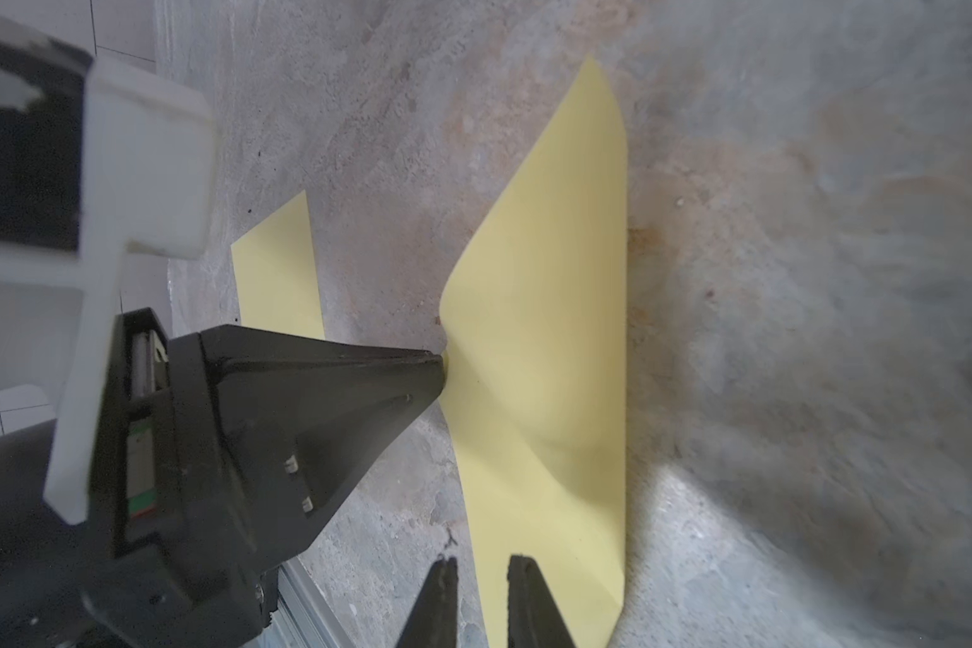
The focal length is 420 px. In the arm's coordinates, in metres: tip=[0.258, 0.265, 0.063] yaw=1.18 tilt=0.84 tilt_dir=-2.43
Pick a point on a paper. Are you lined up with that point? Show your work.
Paper: at (569, 507)
Spot straight below the gripper: (599, 496)
Error right in the picture ≈ -0.011 m
Error up in the picture ≈ -0.008 m
Picture right, in the arm's axes = (cos(yaw), sin(yaw)) = (cos(1.18), sin(1.18)) = (0.381, 0.925)
Picture up, in the arm's axes = (-sin(yaw), cos(yaw)) = (-0.925, 0.381)
Move = error right · picture right + error up · picture up = -0.011 · (0.381, 0.925) + (-0.008) · (-0.925, 0.381) = (0.003, -0.013) m
New position = tip + move = (0.258, 0.265) + (0.003, -0.013) = (0.261, 0.252) m
Distance to move = √(0.003² + (-0.013)²) = 0.013 m
Lined up (within 0.02 m)? 0.013 < 0.02, so yes
